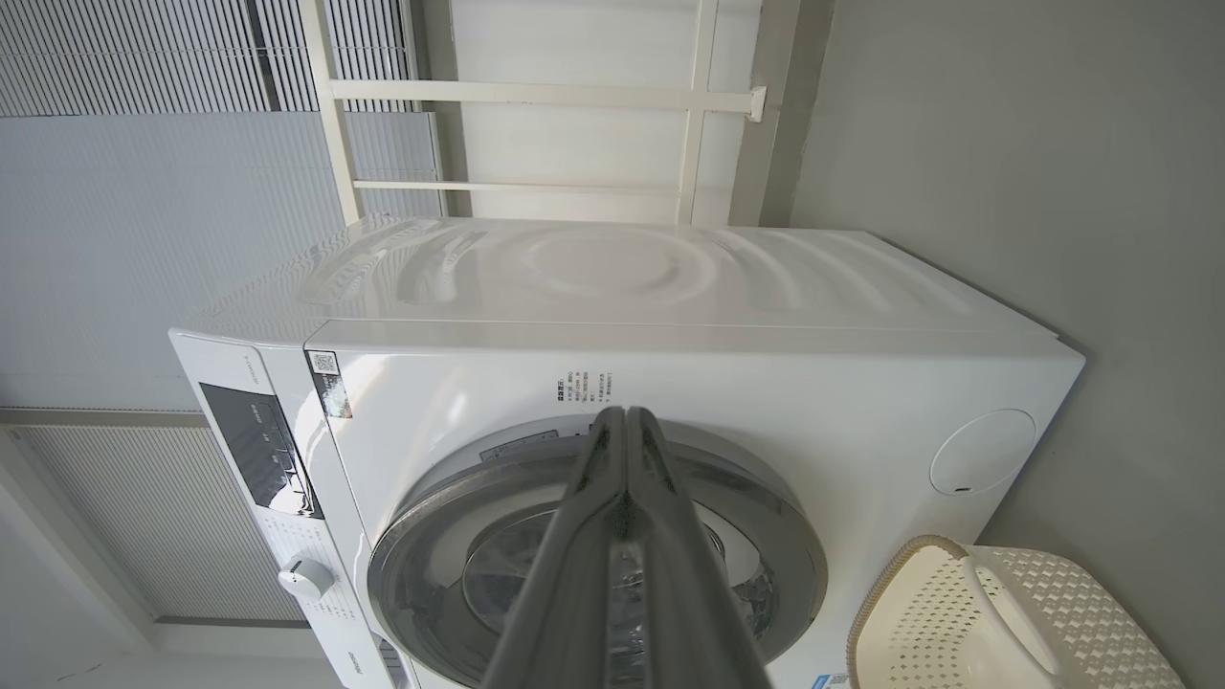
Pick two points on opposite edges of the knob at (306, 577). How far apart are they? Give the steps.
True size: about 4.5 cm
Edges: (288, 561), (324, 594)
Apparent size = sqrt((324 - 288)^2 + (594 - 561)^2) = 49 px
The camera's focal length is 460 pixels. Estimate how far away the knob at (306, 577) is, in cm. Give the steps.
Distance = focal length * true size / apparent size = 460 * 4.5 / 49 = 42.2 cm
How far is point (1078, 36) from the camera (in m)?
0.41
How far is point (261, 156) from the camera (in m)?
0.98
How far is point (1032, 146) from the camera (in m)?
0.47
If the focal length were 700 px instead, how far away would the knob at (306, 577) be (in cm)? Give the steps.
Distance = focal length * true size / apparent size = 700 * 4.5 / 49 = 64.3 cm
